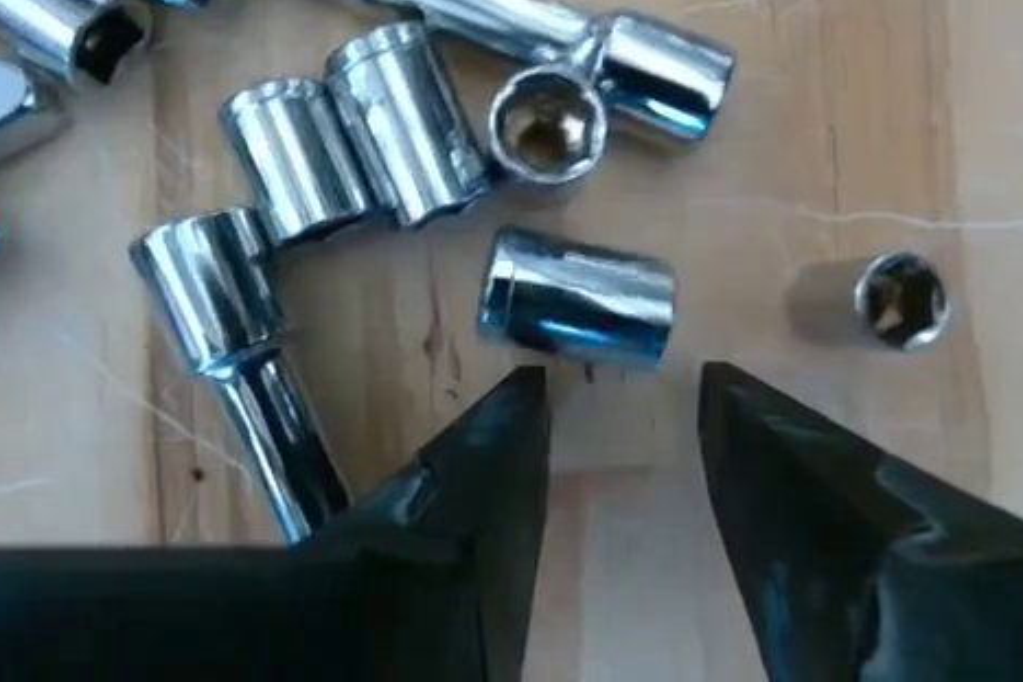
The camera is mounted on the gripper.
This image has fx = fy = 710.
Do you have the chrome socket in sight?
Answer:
Yep.
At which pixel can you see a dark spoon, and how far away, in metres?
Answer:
I can't find the dark spoon in this picture.
